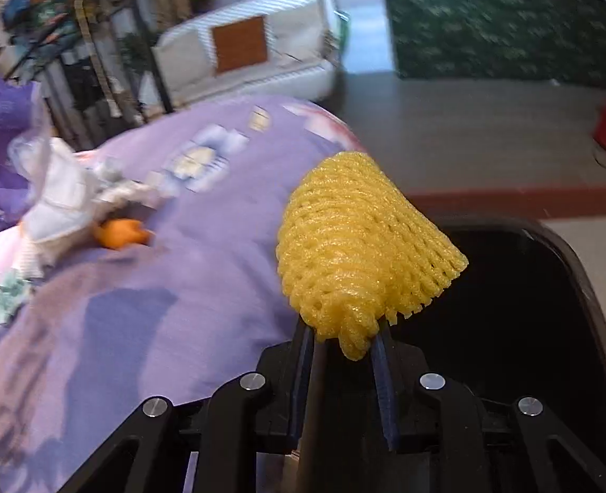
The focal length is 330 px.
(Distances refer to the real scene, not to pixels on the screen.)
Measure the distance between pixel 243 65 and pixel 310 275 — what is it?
1.96 meters

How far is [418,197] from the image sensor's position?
104.4 centimetres

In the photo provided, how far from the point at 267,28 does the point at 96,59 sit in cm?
108.8

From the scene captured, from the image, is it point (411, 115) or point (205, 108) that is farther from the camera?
point (411, 115)

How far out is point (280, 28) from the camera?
5.157 ft

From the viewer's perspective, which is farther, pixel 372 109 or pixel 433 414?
pixel 372 109

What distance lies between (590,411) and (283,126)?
432mm

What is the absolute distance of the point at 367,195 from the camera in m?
0.12

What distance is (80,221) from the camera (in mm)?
300

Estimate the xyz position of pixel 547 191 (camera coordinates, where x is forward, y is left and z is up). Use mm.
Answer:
(888, -847, 193)

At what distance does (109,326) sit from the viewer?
194mm

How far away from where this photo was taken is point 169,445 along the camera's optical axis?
2.34 inches

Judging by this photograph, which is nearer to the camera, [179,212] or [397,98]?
[179,212]

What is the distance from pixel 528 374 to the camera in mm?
249

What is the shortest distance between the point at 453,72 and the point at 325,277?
7.464 ft

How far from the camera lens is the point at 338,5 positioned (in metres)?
1.99

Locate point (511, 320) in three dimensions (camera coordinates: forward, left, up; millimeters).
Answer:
(284, -216, -79)
